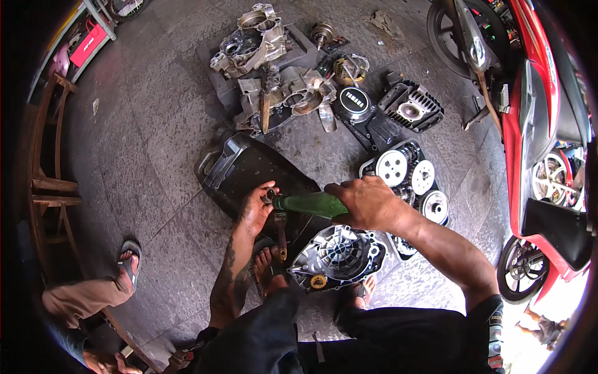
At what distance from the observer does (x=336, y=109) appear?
567 mm

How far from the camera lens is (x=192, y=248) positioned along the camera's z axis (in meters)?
0.498

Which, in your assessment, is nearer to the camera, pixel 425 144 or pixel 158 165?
pixel 158 165

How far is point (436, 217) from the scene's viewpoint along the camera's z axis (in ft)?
1.682

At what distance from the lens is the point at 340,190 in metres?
0.309

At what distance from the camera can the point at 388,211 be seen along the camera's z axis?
0.252 meters

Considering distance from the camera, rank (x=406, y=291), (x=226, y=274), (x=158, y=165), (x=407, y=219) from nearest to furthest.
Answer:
(x=407, y=219) < (x=226, y=274) < (x=158, y=165) < (x=406, y=291)

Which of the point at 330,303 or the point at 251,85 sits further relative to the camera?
the point at 330,303

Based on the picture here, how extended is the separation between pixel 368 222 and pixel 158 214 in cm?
62.4

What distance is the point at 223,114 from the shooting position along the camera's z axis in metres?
0.546

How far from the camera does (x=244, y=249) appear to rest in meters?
0.377

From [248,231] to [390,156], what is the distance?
43.9 cm

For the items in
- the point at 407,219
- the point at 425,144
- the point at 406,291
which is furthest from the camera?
the point at 425,144

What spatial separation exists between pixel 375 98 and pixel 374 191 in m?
0.489

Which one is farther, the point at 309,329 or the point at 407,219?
the point at 309,329

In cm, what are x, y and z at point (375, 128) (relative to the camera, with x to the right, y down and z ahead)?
(21.3, -18.1, 56.4)

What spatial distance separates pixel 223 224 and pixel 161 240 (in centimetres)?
24.7

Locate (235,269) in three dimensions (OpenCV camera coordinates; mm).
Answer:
(-154, 176, 359)

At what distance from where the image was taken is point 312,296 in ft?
1.752

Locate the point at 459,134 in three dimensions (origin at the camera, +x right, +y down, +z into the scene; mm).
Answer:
(707, -239, 665)

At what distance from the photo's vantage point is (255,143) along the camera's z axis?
1.781 ft

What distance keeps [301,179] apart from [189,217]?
36.6 cm

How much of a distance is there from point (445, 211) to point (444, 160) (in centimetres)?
24.0
